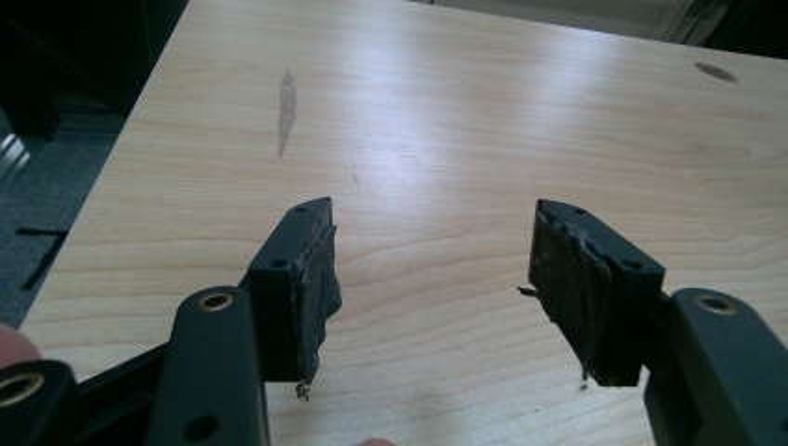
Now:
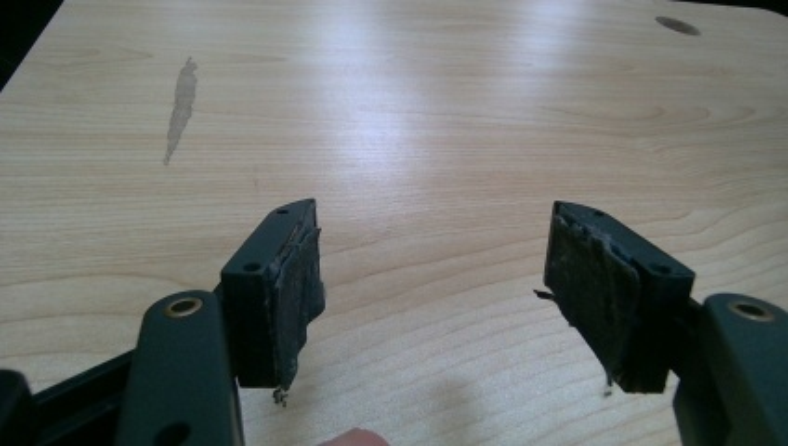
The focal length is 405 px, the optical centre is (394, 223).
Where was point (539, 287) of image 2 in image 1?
hidden
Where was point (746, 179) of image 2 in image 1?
[787, 213]
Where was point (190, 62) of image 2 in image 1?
[288, 74]
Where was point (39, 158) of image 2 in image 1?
[180, 144]
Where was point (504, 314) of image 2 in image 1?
hidden
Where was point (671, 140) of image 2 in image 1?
[714, 173]
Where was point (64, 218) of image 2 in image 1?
[205, 192]
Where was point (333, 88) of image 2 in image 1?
[411, 105]
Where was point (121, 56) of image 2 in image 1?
[232, 66]
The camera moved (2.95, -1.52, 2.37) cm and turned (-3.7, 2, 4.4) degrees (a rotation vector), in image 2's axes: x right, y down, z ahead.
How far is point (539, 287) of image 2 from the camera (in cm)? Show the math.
Match in image 1: hidden, so can't triangulate
Depth by eye: about 15.2 cm
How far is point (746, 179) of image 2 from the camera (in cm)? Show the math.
Match in image 1: (787, 213)
Lens distortion: small
Corrected for the turn = (787, 213) rotated by (3.7, -2, -4.4) degrees = (760, 159)
Parallax in y = 159 - 179 = -20 px
Pixels from centre = 159 - 223 = -64 px
Depth = (focal length * move down - pixels from centre * move ahead) / parallax = (405 * (-1.52) - (-64) * 2.37) / (-20) = (-615.6 - (-151.68)) / (-20) = -463.92 / (-20) = 23.2 cm
